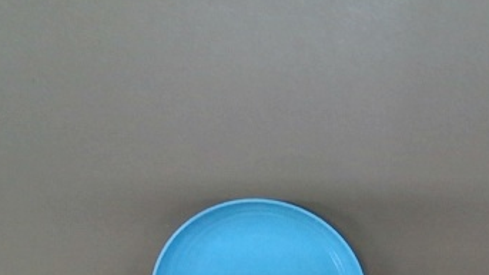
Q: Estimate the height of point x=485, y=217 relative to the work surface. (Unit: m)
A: 0.000 metres.
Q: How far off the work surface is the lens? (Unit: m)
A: 0.490 metres.
